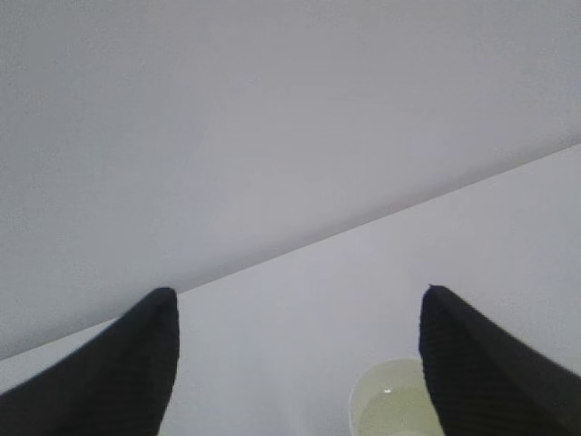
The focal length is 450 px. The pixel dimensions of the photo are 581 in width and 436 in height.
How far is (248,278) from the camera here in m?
0.472

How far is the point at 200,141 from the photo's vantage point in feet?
1.316

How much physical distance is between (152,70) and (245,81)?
0.077 m

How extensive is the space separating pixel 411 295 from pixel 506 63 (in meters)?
0.268

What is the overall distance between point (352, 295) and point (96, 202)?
0.250m

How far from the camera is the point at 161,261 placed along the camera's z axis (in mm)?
458

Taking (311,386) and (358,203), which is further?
(358,203)

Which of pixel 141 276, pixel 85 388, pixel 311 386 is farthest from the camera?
pixel 141 276

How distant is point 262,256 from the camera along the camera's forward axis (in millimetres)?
511

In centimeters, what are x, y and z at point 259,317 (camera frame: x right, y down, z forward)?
(-3.0, 10.8, 42.4)

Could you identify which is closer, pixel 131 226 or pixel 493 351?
pixel 493 351

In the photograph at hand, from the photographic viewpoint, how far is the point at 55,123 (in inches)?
13.73

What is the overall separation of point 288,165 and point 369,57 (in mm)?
128

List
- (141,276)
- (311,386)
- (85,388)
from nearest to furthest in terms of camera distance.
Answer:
(85,388) < (311,386) < (141,276)

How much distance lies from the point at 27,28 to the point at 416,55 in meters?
0.327

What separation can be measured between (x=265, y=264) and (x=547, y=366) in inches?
16.33

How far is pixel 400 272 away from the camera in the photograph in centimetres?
44.5

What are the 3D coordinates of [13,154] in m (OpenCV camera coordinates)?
(-0.216, -0.038, 0.351)

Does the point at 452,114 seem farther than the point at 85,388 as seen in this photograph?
Yes

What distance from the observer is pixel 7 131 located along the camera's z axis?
339 millimetres

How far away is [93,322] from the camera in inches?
18.33

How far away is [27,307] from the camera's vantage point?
427 mm

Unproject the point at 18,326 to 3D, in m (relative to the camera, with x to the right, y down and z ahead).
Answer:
(-0.262, 0.119, 0.434)
